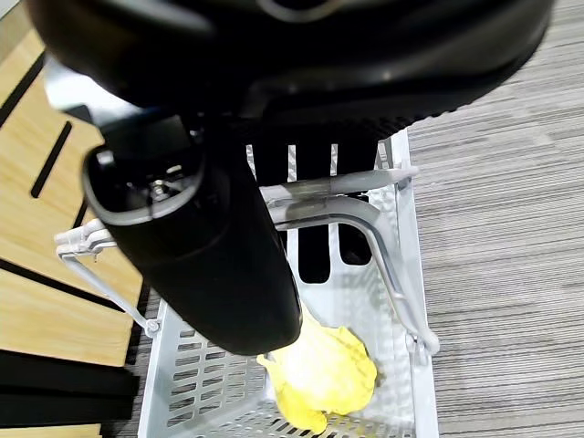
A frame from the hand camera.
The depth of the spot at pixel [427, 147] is 0.800 m.
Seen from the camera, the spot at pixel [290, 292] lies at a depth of 0.095 m.
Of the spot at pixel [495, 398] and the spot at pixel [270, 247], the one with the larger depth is the spot at pixel [495, 398].
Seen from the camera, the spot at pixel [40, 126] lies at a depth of 0.520 m.
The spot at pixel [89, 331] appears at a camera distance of 0.529 m.
